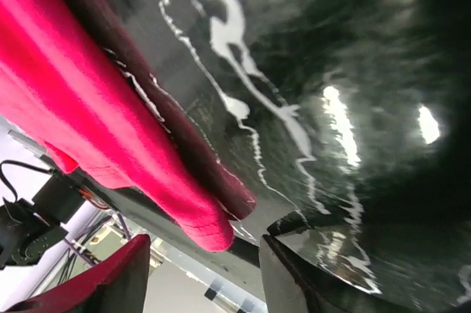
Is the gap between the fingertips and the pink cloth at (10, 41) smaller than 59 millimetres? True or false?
False.

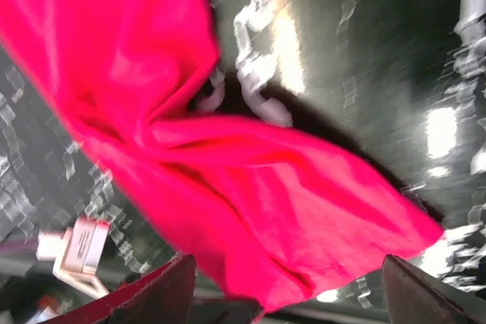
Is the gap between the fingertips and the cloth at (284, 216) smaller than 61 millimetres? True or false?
False.

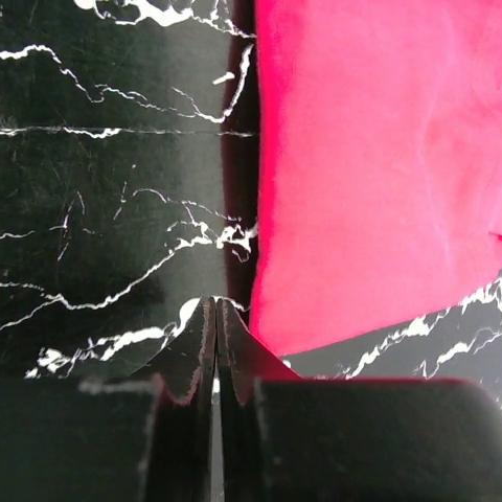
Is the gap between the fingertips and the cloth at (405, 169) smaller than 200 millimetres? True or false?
True.

